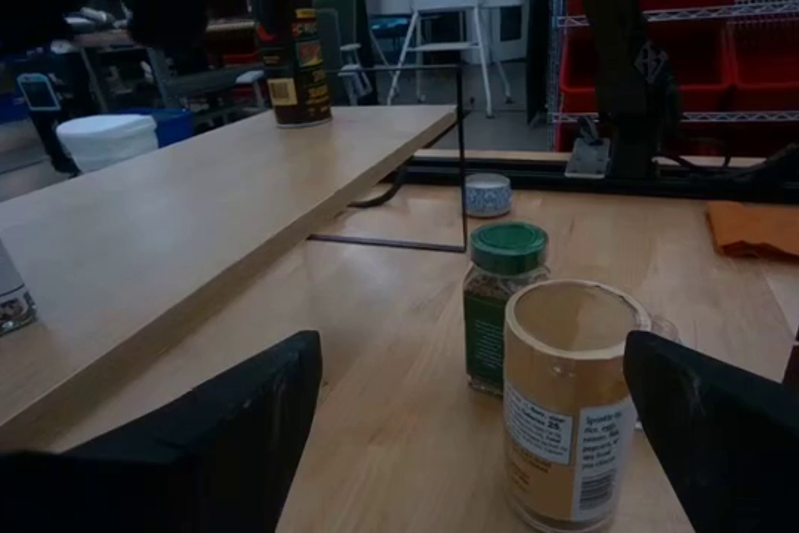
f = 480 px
Hooking the tan canister and towing it rightward across the picture would take it which way, toward the centre or away from the centre?
away from the centre
Which answer, left or right, is the true side of the gripper where the tan canister sits in the camera view?
right
